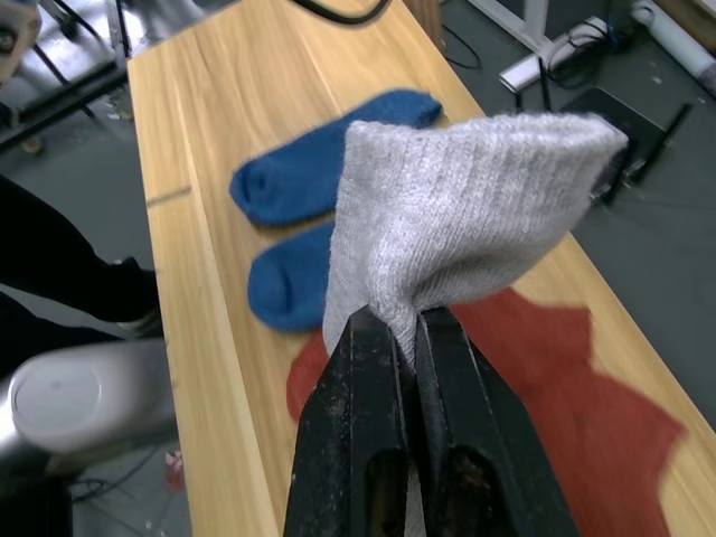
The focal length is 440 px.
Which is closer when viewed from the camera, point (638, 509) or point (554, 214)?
point (554, 214)

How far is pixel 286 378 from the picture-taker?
11.22 inches

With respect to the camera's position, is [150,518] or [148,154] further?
[150,518]

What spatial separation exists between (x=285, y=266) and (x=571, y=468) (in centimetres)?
20.8

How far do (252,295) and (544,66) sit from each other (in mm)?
1103

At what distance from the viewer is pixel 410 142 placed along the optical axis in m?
0.08

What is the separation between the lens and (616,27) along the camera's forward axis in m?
1.08

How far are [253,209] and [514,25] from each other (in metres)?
1.18

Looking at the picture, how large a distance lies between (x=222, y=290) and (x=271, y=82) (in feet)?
0.67

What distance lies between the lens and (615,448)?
0.23 meters

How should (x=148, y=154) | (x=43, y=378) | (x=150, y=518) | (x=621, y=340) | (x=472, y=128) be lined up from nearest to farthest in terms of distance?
(x=472, y=128) < (x=621, y=340) < (x=43, y=378) < (x=148, y=154) < (x=150, y=518)

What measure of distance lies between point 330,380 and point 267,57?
0.41 meters

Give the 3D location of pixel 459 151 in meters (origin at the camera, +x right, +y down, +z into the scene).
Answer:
(0.017, -0.019, 0.073)

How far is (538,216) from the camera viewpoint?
7.6 cm

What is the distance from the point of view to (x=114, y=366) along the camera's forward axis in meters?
0.37

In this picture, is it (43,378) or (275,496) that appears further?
(43,378)

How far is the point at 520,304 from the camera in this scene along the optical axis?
0.851 feet

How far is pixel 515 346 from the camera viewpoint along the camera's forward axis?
0.25m

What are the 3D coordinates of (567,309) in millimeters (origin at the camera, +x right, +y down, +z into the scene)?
(119, 25, 248)

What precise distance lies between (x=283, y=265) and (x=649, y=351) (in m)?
0.23

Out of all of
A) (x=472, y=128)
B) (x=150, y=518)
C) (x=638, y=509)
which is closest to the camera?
(x=472, y=128)

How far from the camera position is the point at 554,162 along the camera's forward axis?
6.9 cm

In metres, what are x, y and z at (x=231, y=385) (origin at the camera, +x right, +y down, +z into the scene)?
(-0.085, 0.081, 0.293)
